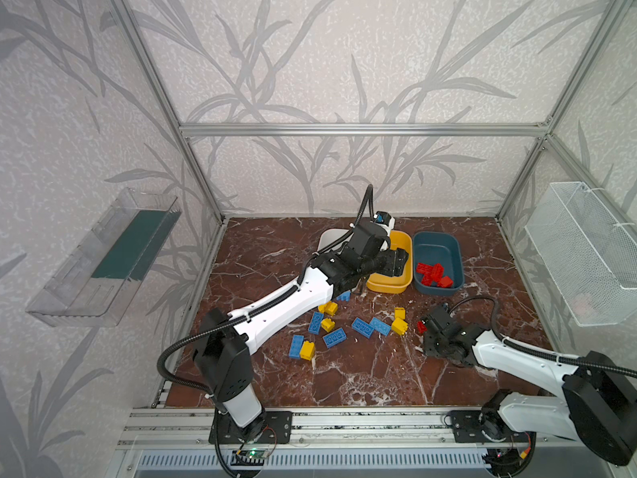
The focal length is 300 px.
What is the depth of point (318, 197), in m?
1.207
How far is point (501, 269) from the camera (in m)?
1.070
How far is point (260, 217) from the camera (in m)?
1.237
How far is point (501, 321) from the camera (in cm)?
94.3
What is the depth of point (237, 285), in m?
1.027
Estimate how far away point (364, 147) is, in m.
1.038
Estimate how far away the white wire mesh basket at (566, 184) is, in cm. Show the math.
Actual size ≈ 10.1 cm
Endpoints: (547, 184), (584, 183)
Size in pixels = sqrt((584 - 547)^2 + (184 - 183)^2) = 37 px
Depth = focal length * actual size / size in pixels = 300 * 10.1 / 37 = 81.9 cm
